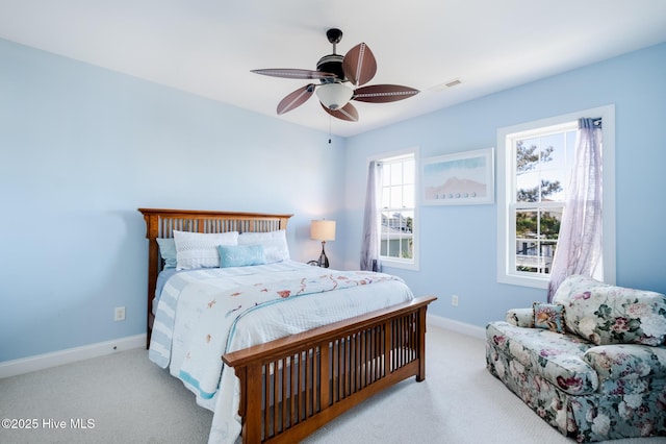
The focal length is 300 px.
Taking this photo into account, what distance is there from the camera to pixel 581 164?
270 cm

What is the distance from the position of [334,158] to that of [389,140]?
99cm

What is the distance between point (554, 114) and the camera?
290 centimetres

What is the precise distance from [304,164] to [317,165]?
0.86 ft

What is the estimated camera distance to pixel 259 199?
13.4 feet

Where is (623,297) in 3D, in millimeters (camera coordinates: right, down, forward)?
(1966, 510, 2049)

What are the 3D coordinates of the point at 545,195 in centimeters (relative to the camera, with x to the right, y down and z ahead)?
(217, -27, 309)

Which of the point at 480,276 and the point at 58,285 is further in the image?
the point at 480,276

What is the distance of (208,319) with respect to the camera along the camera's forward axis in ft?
6.04

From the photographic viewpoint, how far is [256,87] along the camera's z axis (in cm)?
321

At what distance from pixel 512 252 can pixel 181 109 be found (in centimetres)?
394

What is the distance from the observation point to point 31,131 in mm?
2572

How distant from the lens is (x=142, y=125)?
10.2 feet

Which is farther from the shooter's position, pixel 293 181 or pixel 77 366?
pixel 293 181

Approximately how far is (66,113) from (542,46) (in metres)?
4.10

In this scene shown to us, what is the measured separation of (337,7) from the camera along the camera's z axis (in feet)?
6.52

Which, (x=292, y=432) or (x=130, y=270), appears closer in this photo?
(x=292, y=432)

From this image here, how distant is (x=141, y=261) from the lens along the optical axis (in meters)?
3.12

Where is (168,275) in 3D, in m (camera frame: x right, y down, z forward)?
(-1.51, 0.49, 2.78)

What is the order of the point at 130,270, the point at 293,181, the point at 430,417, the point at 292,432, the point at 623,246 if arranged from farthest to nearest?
the point at 293,181
the point at 130,270
the point at 623,246
the point at 430,417
the point at 292,432

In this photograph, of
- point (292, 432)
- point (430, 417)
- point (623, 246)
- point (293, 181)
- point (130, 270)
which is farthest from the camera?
point (293, 181)

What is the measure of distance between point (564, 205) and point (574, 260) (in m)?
0.55

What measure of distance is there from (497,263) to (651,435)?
5.45ft
